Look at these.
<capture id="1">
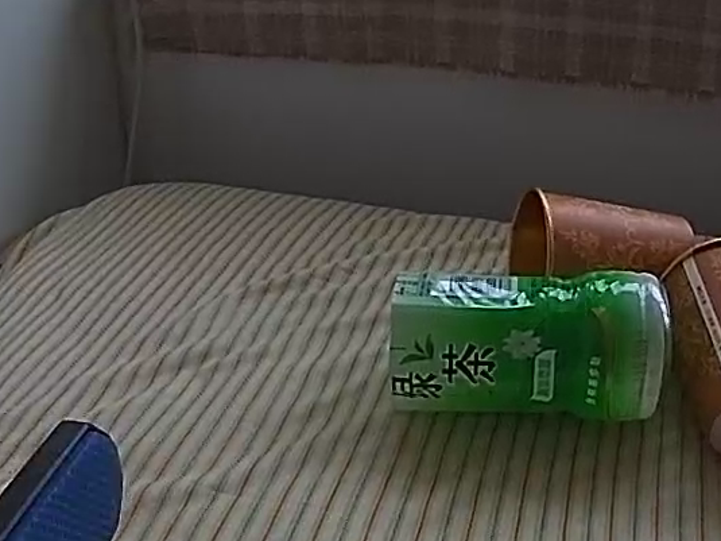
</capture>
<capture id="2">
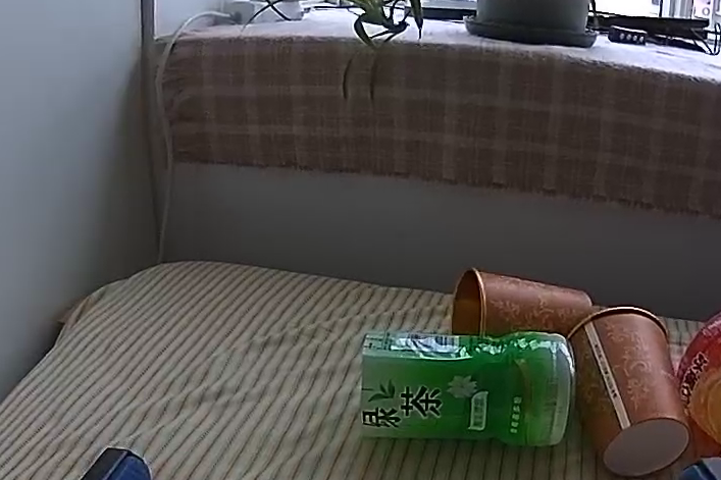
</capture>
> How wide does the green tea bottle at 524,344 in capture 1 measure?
Looks like 6 cm.
